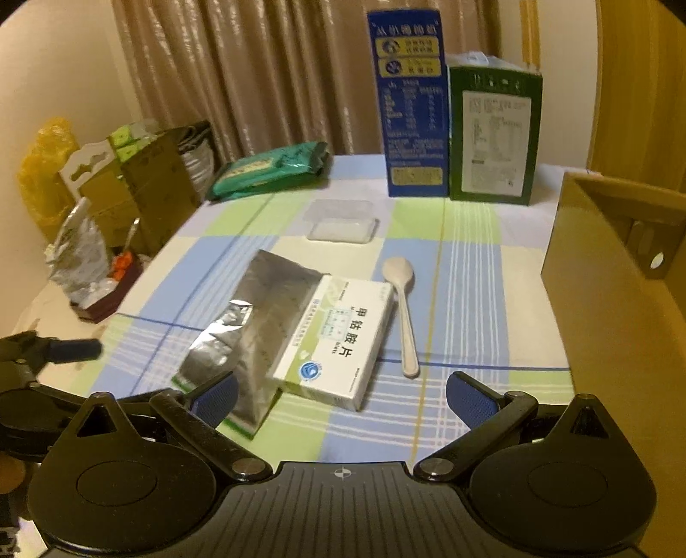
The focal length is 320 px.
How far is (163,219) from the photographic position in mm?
1062

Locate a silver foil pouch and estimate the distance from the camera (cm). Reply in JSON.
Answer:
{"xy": [253, 331], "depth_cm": 26.0}

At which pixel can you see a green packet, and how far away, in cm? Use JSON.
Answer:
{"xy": [270, 172], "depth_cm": 50.9}

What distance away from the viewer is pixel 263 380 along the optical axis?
255 millimetres

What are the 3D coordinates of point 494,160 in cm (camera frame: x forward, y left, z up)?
(37.5, -20.9, 18.6)

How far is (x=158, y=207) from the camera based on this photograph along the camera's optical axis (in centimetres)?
103.0

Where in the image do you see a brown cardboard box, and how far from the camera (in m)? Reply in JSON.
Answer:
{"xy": [613, 279], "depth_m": 0.159}

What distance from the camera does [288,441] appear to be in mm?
235

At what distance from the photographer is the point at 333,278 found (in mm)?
318

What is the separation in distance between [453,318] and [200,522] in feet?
0.94

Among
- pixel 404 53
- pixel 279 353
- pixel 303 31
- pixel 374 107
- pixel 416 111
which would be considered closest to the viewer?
pixel 279 353

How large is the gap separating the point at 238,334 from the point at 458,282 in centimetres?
22.6

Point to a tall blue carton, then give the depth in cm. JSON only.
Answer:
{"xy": [412, 103], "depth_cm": 35.5}

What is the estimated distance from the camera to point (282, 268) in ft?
1.03

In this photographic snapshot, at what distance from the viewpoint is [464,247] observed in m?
0.36

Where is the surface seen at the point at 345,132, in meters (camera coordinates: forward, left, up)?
(1.297, -0.018, 0.728)

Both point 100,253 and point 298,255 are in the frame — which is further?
point 100,253

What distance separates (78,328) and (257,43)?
1339 mm

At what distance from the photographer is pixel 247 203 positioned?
523mm

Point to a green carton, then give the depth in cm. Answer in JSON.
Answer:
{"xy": [493, 133], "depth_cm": 34.7}

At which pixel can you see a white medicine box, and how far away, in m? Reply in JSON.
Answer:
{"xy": [339, 344], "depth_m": 0.266}

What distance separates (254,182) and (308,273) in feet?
0.93

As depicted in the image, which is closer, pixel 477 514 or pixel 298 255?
pixel 477 514
